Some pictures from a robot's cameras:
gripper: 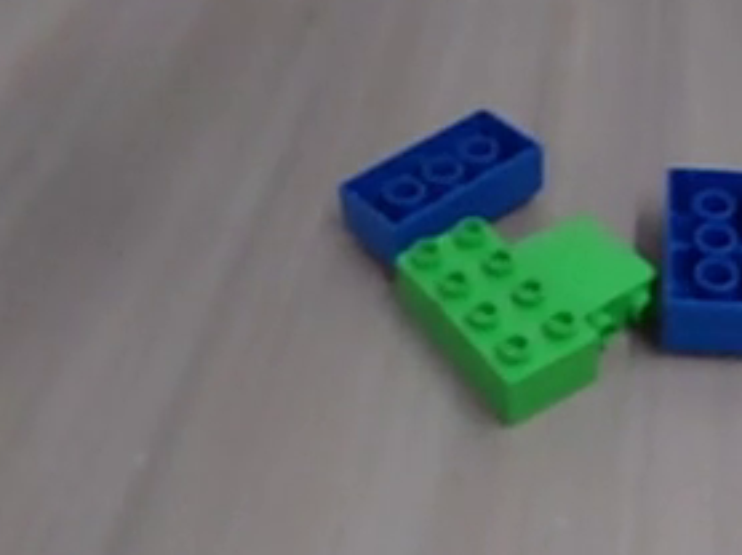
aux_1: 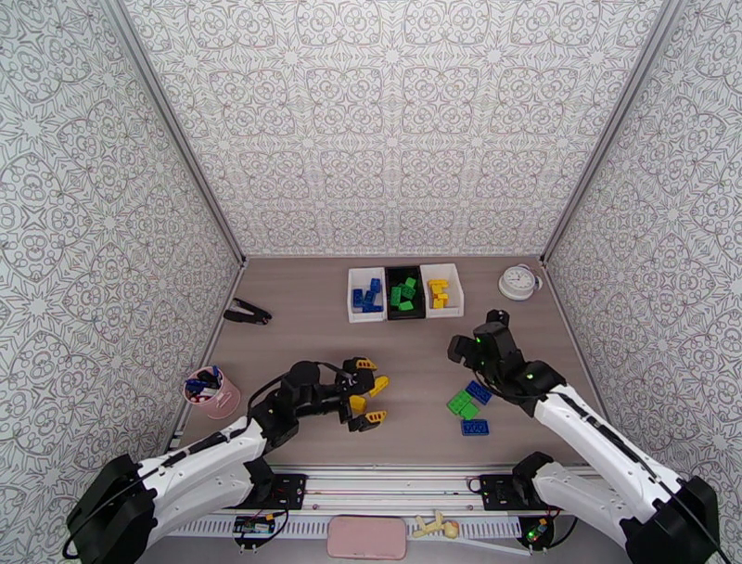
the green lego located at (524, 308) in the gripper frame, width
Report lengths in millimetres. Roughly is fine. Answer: It measures about 35 mm.
